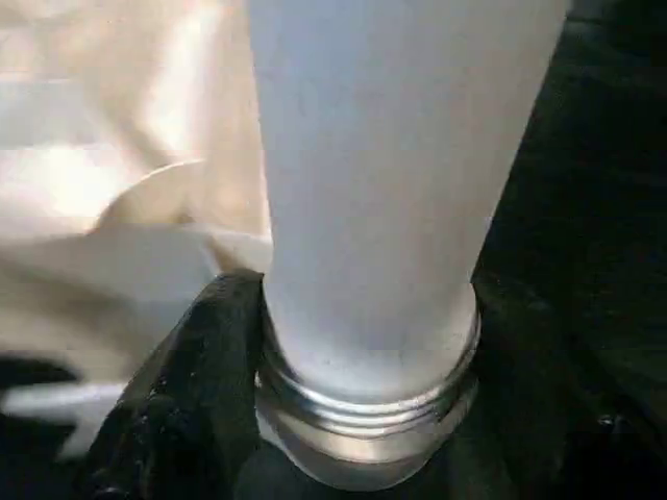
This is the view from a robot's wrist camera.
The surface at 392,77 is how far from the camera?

5.2 centimeters.

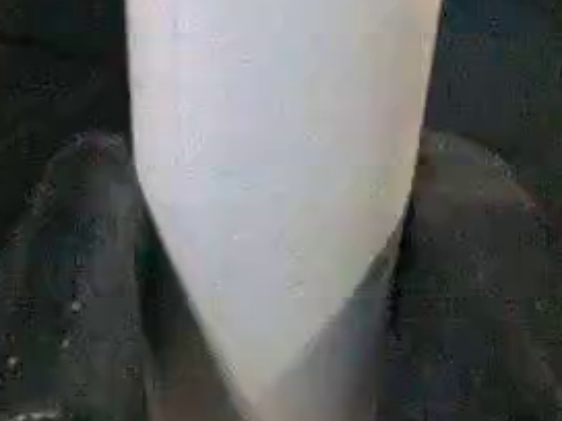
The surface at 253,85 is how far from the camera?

8.1 centimeters.

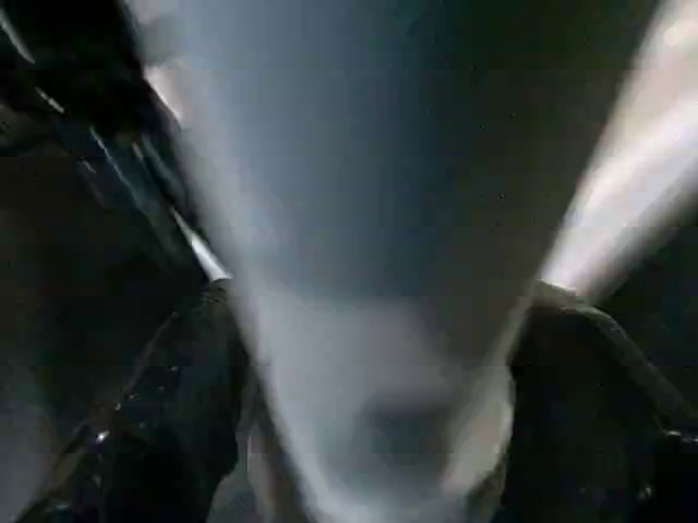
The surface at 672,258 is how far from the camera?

20.0 centimeters.

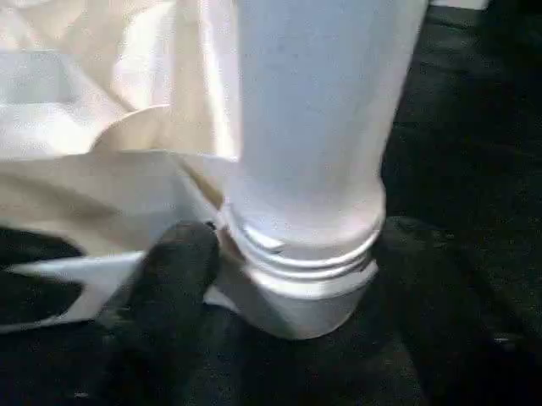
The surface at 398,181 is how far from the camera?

21.6 centimeters.

